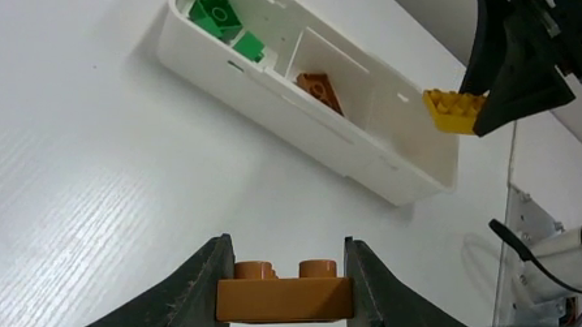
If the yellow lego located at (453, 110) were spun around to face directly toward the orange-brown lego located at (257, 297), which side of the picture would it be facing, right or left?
left
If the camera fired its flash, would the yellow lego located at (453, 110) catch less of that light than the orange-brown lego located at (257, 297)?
yes
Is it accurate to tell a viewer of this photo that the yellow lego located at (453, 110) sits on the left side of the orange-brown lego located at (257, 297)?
no
